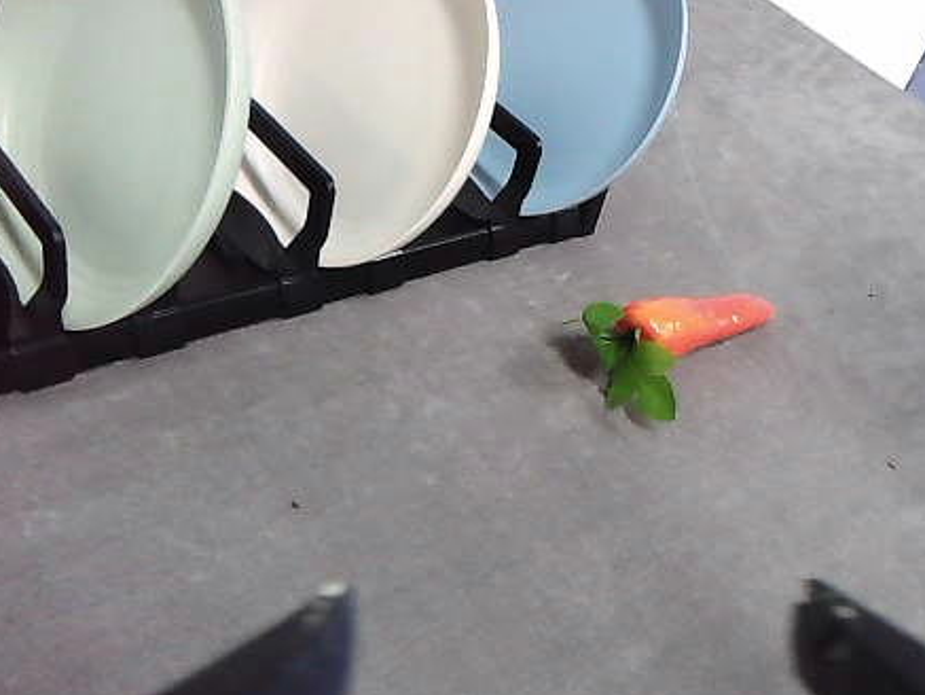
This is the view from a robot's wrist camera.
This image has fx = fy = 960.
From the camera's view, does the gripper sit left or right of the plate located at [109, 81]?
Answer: Right.
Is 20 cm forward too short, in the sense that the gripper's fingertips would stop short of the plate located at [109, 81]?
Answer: Yes.
